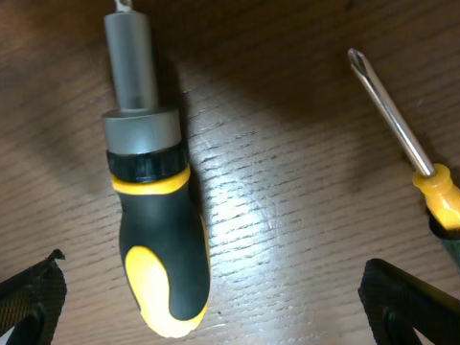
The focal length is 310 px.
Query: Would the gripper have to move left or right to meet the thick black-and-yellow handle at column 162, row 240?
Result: left
